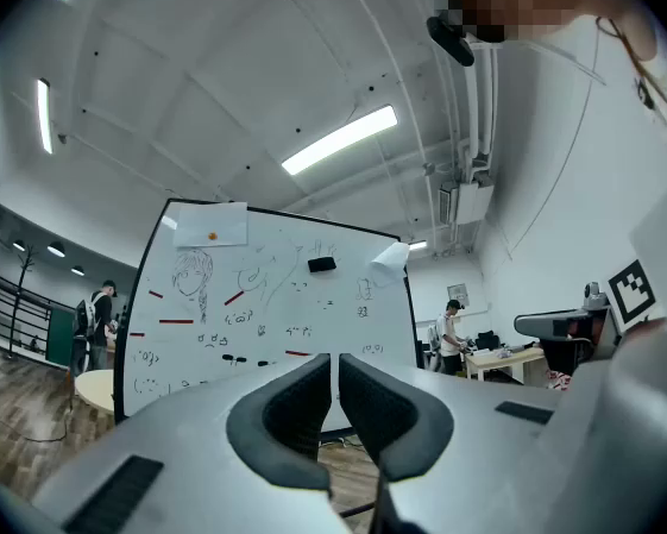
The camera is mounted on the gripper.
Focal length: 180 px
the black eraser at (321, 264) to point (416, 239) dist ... 3.84 m.
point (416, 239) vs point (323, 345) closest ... Point (323, 345).
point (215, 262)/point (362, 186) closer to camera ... Point (215, 262).
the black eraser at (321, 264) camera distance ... 0.71 m.
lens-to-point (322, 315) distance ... 0.67 m.
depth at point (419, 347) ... 0.76 m.
